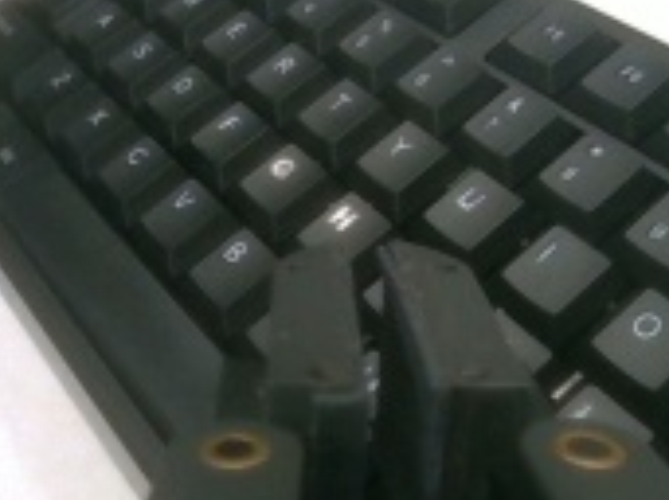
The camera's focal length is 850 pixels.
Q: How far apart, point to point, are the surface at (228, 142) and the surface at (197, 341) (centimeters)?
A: About 4.6 centimeters.
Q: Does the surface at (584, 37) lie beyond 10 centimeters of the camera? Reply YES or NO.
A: YES.
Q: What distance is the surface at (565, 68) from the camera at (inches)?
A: About 6.6 inches.
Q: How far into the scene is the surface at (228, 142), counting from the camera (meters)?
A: About 0.176 meters.
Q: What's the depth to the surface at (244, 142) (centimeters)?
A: About 17.5 centimeters.
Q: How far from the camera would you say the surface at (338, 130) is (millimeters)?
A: About 171 millimeters.
